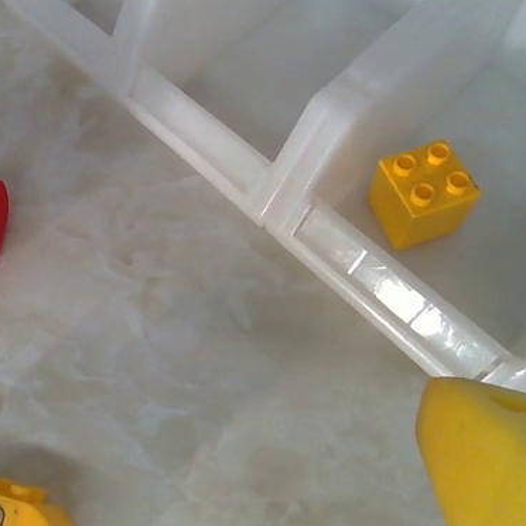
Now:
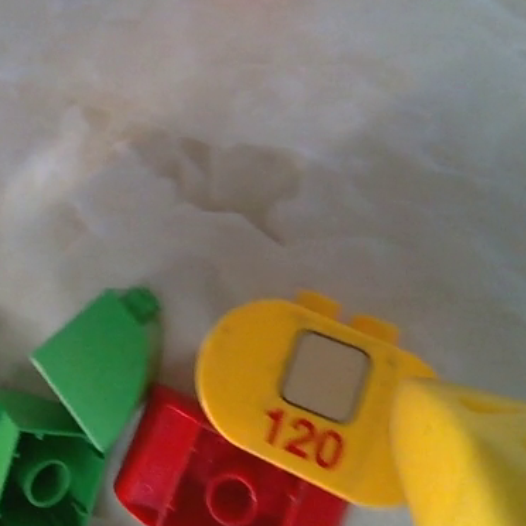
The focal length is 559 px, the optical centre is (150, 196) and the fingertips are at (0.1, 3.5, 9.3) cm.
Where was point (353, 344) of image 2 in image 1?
out of view
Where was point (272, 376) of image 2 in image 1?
out of view
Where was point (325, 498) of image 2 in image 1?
out of view
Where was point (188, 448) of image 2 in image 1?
out of view
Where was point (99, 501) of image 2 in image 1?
out of view
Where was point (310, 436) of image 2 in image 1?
out of view
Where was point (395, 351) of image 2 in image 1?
[18, 503]
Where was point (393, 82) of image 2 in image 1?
[56, 327]
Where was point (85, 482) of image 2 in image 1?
out of view
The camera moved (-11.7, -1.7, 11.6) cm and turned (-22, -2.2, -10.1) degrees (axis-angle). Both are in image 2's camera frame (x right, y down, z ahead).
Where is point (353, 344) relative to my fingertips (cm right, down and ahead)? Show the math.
Same point in image 1: out of view, so can't triangulate
Depth ≈ 13.7 cm
Right of the camera = (x - centre x) · depth / focal length = (353 - 150) · 13.7 / 559 = 5.0 cm
Down from the camera = (y - centre y) · depth / focal length = (344 - 196) · 13.7 / 559 = 3.6 cm
Offset = (right, down, depth) - fingertips = (5.0, 3.6, 13.7) - (0.1, 3.5, 9.3) = (4.9, 0.1, 4.4) cm
Between the fingers? no
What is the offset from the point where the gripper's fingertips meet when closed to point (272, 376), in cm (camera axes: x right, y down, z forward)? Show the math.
Same point in image 1: out of view, so can't triangulate
Depth ≈ 13.9 cm
Right of the camera = (x - centre x) · depth / focal length = (272 - 150) · 13.9 / 559 = 3.0 cm
Down from the camera = (y - centre y) · depth / focal length = (376 - 196) · 13.9 / 559 = 4.5 cm
Offset = (right, down, depth) - fingertips = (3.0, 4.5, 13.9) - (0.1, 3.5, 9.3) = (2.9, 1.0, 4.6) cm
Between the fingers? no
